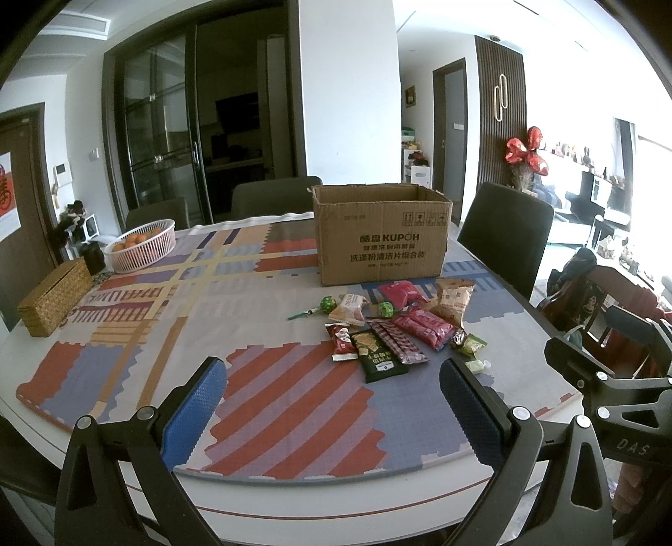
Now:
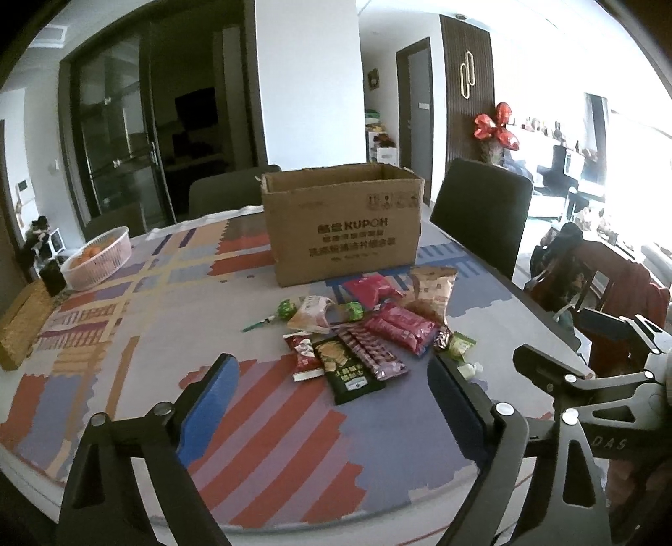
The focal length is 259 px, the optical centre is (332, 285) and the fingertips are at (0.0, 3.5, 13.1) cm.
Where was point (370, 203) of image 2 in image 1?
[405, 220]
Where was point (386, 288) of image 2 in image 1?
[414, 293]
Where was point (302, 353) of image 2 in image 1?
[341, 338]
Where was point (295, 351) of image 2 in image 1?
[334, 337]
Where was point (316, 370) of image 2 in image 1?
[352, 354]
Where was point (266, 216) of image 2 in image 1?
[316, 224]
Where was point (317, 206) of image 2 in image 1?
[360, 219]
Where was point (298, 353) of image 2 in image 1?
[337, 339]
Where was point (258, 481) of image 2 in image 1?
[294, 440]
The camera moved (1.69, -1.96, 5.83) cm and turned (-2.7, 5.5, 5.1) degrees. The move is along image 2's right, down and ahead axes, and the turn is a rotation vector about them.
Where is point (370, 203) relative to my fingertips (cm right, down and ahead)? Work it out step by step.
Match in image 1: (405, 220)
Lens distortion: small
Without the rotation = (405, 220) rotated by (2.7, -5.5, -5.1) degrees = (373, 203)
Disparity in x = 373 − 370 = 3 px, too small to triangulate
Depth by eye ≈ 34.2 cm
Right of the camera ≈ 5.2 cm
Down from the camera ≈ -11.3 cm
Offset = (right, down, depth) − fingertips = (5.2, -11.3, 34.2) − (0.0, 3.5, 13.1) = (5.2, -14.8, 21.1) cm
Between the fingers? no
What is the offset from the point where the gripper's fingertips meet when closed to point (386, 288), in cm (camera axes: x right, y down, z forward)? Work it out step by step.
Match in image 1: (414, 293)
Lens distortion: small
Without the rotation = (414, 293) rotated by (2.7, -5.5, -5.1) degrees = (387, 275)
Disparity in y = 275 − 288 = -13 px
Pixels from centre = 275 − 285 = -10 px
Depth = (focal length × move down − pixels from centre × move ahead) / disparity = (259 × (-1.96) − (-10) × 5.83) / (-13) = (-507.64 − (-58.3)) / (-13) = -449.34 / (-13) = 34.6 cm
Right of the camera = (x − centre x) × depth / focal length = (386 − 332) × 34.6 / 259 = 7.2 cm
Down from the camera = (y − centre y) × depth / focal length = (288 − 285) × 34.6 / 259 = 0.4 cm
Offset = (right, down, depth) − fingertips = (7.2, 0.4, 34.6) − (0.0, 3.5, 13.1) = (7.2, -3.1, 21.5) cm
Between the fingers? no
